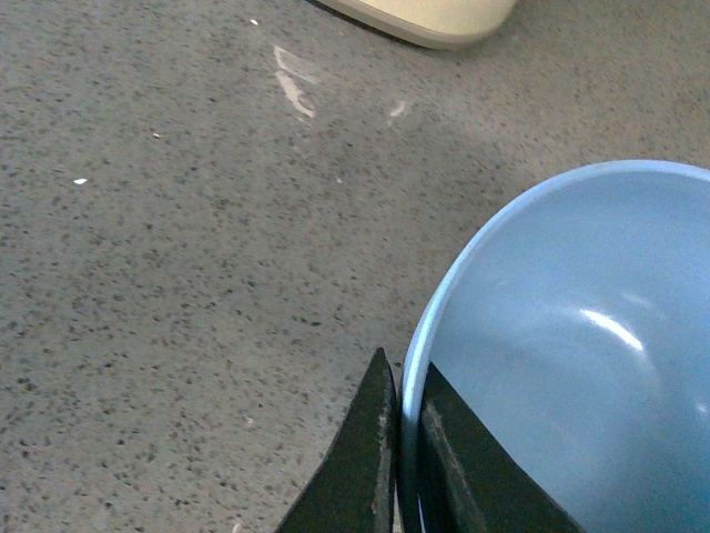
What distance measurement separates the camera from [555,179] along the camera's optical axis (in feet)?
0.303

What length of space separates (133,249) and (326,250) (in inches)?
3.14

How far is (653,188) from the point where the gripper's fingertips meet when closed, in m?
0.075

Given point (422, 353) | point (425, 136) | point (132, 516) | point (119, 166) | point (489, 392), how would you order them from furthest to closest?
point (425, 136) → point (119, 166) → point (132, 516) → point (489, 392) → point (422, 353)

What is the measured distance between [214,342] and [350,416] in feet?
0.366

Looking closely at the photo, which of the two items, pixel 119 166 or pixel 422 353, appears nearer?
pixel 422 353

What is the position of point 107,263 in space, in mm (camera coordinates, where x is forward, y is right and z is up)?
(176, -99, 4)

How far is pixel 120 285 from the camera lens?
0.571 ft

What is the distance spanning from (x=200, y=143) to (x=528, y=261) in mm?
152

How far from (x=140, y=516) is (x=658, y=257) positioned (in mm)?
186

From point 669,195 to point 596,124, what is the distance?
0.580 feet

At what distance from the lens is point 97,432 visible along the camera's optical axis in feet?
0.515

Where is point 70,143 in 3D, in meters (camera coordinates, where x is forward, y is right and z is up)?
(0.188, -0.122, 0.055)

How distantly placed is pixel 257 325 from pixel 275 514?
0.232 feet

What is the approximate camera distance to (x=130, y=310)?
0.564ft

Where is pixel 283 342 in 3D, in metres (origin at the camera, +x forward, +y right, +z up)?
(0.181, -0.029, -0.028)

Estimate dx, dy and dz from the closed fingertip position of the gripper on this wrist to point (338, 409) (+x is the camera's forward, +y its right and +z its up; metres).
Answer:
(0.076, -0.015, -0.033)

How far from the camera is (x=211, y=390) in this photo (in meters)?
0.170

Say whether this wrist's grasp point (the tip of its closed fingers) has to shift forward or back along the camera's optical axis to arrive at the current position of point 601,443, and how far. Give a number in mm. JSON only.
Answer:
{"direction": "forward", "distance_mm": 32}

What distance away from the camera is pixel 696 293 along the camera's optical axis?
0.127 m

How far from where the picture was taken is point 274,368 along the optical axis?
0.581 feet

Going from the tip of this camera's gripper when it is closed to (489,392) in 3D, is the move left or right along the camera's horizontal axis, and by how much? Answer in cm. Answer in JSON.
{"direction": "right", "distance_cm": 3.0}

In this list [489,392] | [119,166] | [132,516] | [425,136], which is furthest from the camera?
[425,136]

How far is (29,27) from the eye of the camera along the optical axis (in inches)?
7.93

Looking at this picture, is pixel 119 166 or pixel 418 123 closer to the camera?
pixel 119 166

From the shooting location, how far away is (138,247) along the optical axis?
180mm
